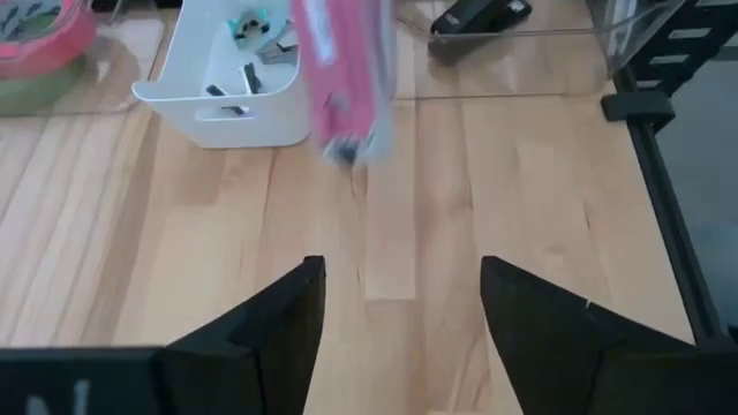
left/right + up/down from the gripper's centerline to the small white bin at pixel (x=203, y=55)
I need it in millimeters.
left 191, up 76

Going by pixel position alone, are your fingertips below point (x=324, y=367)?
no

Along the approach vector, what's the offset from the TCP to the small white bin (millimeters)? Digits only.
329

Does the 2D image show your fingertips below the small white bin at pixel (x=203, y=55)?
yes

